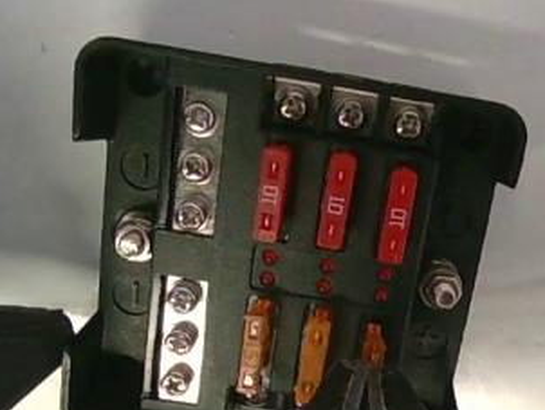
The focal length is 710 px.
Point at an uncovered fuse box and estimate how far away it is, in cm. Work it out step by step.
Position in the image: (298, 210)
Opposite edges: (104, 236), (471, 293)
Apparent size = sqrt((471 - 104)^2 + (293 - 236)^2) = 371 px
Actual size ≈ 8.4 cm
Depth = focal length * actual size / apparent size = 710 * 8.4 / 371 = 16.1 cm
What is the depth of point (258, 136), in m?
0.144
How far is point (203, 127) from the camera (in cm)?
14.2
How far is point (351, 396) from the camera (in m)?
0.121
